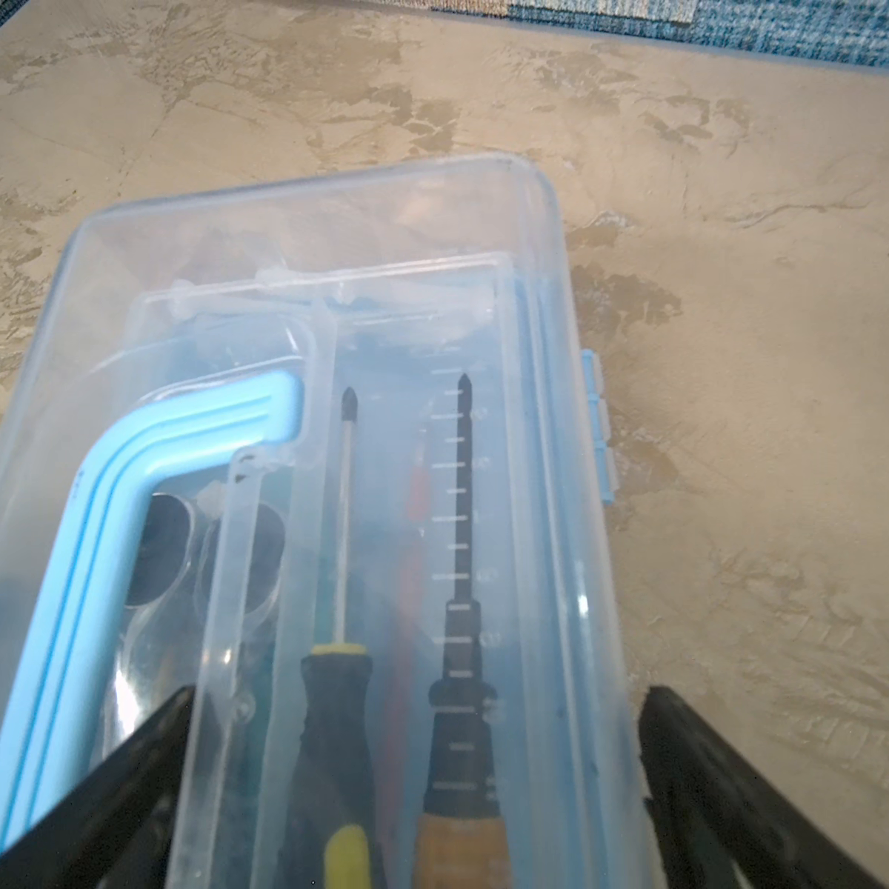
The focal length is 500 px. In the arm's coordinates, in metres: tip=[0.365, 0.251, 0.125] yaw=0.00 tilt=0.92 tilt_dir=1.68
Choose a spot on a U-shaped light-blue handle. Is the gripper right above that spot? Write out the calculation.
U-shaped light-blue handle: at (184, 433)
Spot straight below the gripper: (461, 709)
Gap right in the picture ≈ -0.052 m
Gap up in the picture ≈ 0.055 m
Picture right, in the arm's axes = (cos(yaw), sin(yaw)) = (cos(0.00), sin(0.00)) = (1.000, 0.000)
Picture up, in the arm's axes = (-sin(yaw), cos(yaw)) = (0.000, 1.000)
Move = gap right · picture right + gap up · picture up = -0.052 · (1.000, 0.000) + 0.055 · (0.000, 1.000) = (-0.052, 0.055) m
New position = tip + move = (0.365, 0.251) + (-0.052, 0.055) = (0.313, 0.306) m
Distance to move = √((-0.052)² + 0.055²) = 0.076 m
Lined up (within 0.02 m)? 0.076 ≥ 0.02, so no
